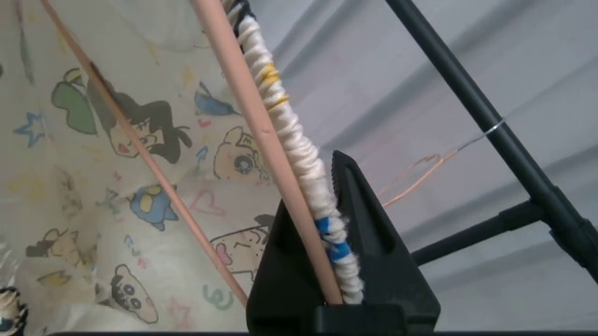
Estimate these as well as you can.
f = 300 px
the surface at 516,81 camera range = 803 mm
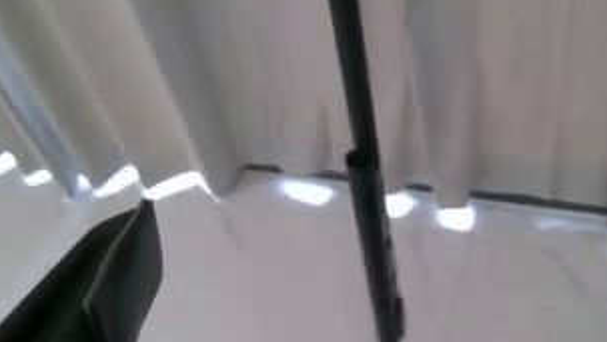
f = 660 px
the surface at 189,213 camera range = 1662 mm
